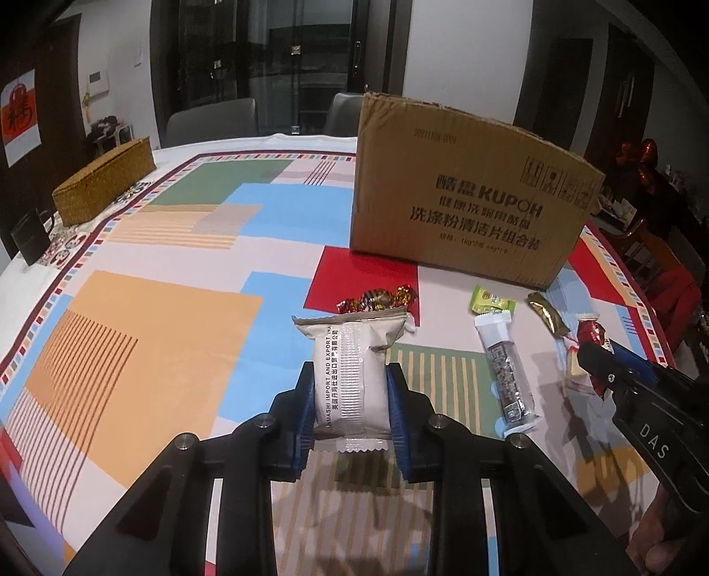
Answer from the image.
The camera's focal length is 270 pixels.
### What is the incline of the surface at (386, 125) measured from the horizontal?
~87 degrees

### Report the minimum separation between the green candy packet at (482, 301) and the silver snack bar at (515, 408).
~3.8 centimeters

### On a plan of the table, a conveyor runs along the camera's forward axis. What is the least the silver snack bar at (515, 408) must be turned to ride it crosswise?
~87 degrees

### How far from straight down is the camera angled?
~45 degrees

